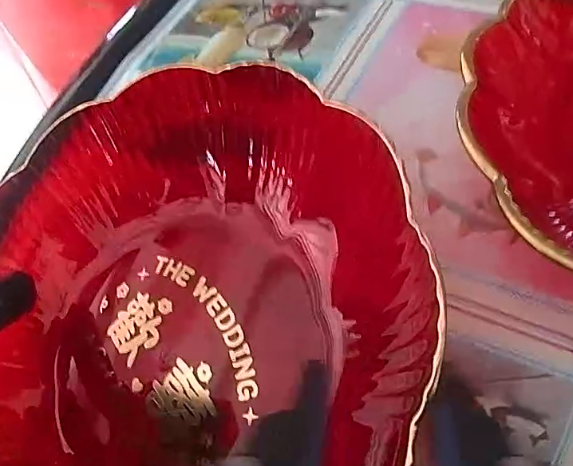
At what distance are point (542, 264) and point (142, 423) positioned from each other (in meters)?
0.15

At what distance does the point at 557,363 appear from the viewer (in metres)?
0.13

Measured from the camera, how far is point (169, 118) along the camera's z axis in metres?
0.19

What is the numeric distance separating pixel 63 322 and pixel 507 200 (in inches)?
7.07

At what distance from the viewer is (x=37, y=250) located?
197mm

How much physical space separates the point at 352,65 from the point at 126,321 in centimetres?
14.5

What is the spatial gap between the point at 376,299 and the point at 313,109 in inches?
2.42

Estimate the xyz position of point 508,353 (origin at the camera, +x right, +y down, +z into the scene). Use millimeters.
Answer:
(66, 37, 133)

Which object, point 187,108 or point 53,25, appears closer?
point 187,108

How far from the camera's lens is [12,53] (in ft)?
1.70

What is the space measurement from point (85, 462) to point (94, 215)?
0.328 feet

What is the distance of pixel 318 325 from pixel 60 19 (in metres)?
0.52

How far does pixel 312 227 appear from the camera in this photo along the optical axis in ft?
0.53

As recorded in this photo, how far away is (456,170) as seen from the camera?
16.8cm

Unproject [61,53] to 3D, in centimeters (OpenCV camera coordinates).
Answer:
(-27.9, -21.2, 52.1)

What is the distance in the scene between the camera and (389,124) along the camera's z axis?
0.617 ft

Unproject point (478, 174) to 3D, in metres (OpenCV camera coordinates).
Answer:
(0.068, -0.021, 0.164)

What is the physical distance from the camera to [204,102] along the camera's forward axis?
0.584 feet

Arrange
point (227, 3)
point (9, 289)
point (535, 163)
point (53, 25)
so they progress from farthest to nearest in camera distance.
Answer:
1. point (53, 25)
2. point (227, 3)
3. point (9, 289)
4. point (535, 163)

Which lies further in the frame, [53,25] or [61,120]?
[53,25]

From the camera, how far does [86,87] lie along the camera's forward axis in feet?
0.92

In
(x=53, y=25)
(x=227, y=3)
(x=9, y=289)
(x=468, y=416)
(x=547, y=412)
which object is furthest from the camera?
(x=53, y=25)

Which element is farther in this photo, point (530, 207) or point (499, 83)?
point (499, 83)
